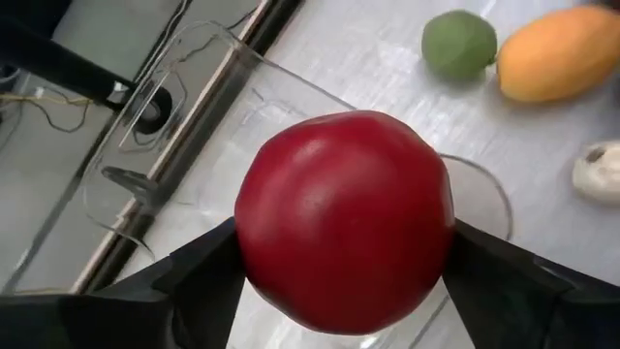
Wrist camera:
whats the distance gripper tips -> the red toy tomato
Report lengths in inches. Tell me briefly.

The gap is 1.4 inches.

